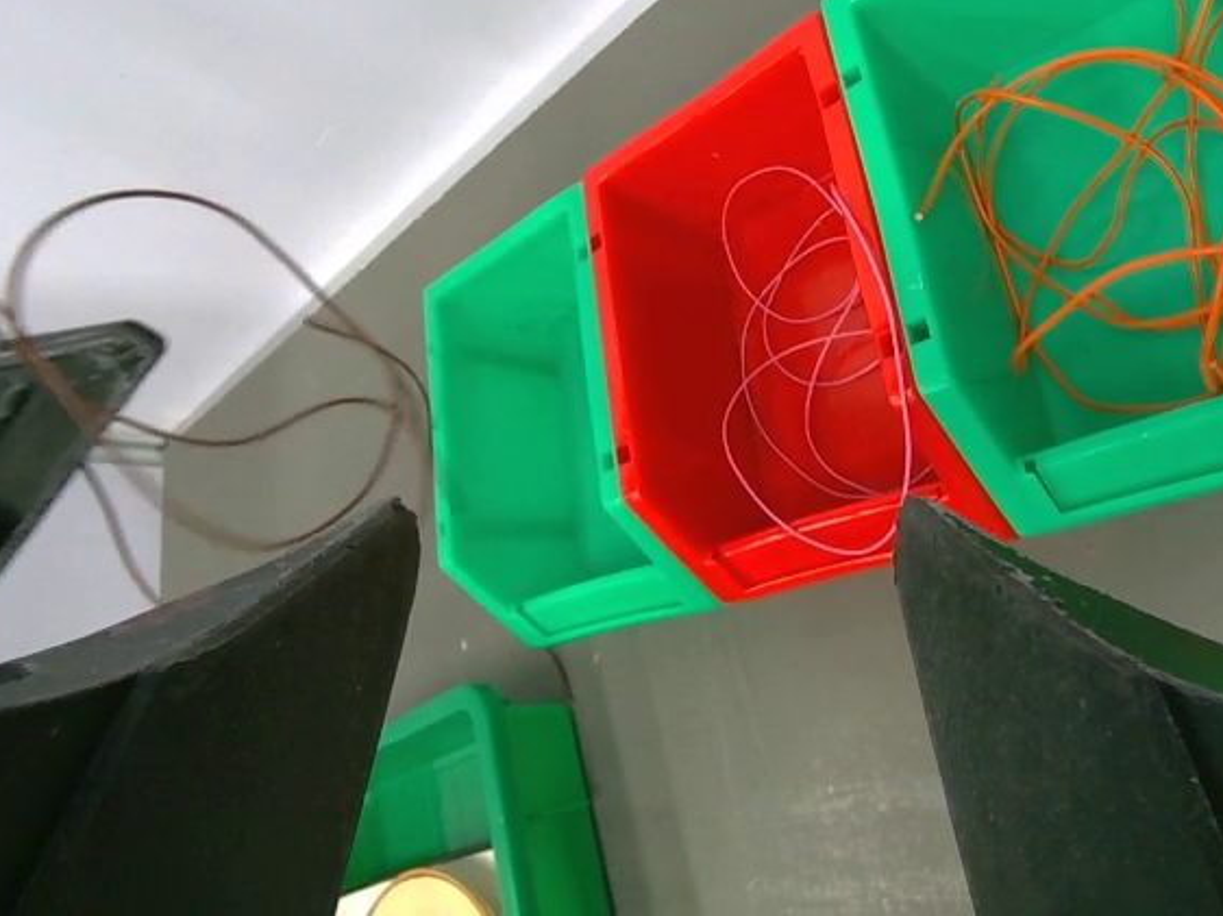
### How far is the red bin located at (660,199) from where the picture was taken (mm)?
Around 366 mm

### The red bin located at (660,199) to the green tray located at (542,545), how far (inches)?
Around 7.0 in

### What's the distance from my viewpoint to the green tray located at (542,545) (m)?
Around 0.423 m

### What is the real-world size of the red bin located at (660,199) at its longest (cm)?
Around 19.2 cm

